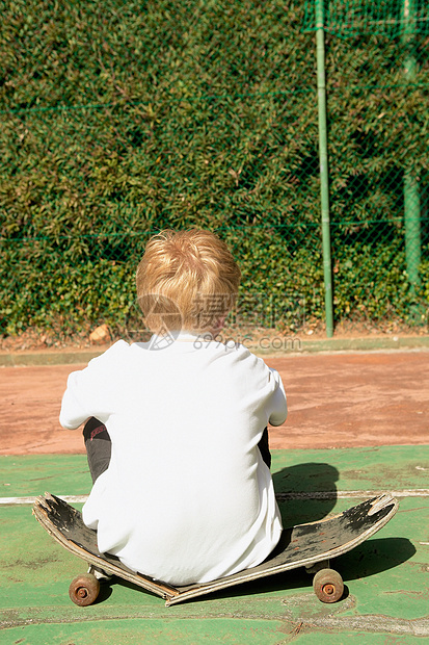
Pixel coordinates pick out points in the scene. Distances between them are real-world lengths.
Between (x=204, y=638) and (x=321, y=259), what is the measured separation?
5494 mm

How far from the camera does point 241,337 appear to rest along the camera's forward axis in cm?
729

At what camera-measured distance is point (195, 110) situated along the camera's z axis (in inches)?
277

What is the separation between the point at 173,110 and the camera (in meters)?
7.06

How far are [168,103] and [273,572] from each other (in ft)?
18.8

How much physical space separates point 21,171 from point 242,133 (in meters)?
2.28

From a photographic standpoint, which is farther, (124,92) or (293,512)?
(124,92)

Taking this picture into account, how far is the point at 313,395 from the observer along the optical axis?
5.16 meters

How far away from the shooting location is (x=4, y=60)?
723 cm

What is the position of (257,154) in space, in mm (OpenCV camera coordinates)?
(420, -1656, 7051)

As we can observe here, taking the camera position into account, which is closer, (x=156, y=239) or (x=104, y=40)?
(x=156, y=239)

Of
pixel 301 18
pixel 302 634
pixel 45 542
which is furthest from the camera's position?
pixel 301 18

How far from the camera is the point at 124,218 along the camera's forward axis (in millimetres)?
7238

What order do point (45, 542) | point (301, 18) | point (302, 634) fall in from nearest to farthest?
point (302, 634) → point (45, 542) → point (301, 18)

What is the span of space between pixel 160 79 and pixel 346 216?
7.56 ft

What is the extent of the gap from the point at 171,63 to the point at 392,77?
2148 millimetres

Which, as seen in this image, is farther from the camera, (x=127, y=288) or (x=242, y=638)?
(x=127, y=288)

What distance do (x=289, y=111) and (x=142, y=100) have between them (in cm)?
145

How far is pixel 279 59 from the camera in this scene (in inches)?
273

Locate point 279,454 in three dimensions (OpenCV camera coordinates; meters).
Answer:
(0.36, 0.71, 3.88)

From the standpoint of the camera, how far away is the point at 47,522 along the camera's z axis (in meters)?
2.32

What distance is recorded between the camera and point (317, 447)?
3.95 meters

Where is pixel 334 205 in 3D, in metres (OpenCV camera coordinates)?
(1.20, -1.16, 7.09)
